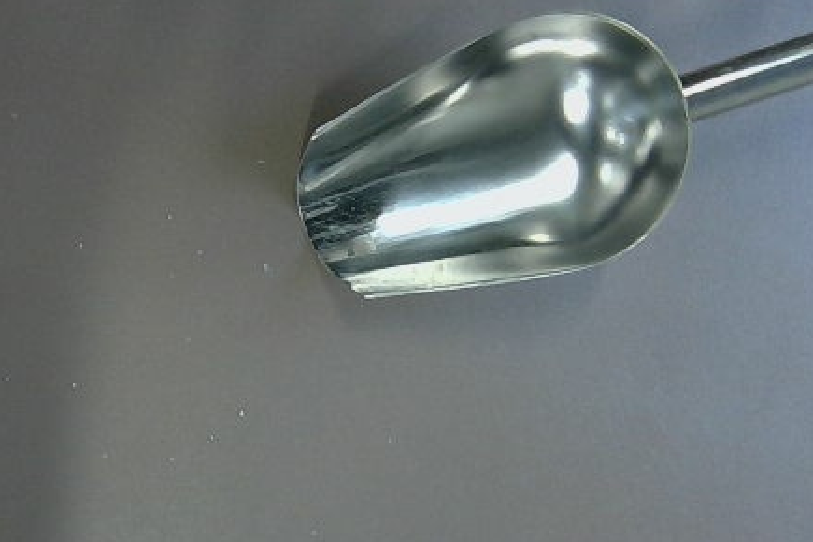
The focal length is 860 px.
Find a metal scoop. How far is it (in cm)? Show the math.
Position in the image: (499, 157)
Edges: (553, 16), (648, 230)
Apparent size = sqrt((648 - 553)^2 + (230 - 16)^2) = 234 px
Actual size: about 8.9 cm
Distance from the camera = focal length * actual size / apparent size = 860 * 8.9 / 234 = 32.7 cm
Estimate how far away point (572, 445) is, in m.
0.380
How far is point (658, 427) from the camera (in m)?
0.382
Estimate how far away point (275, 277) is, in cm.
35.9
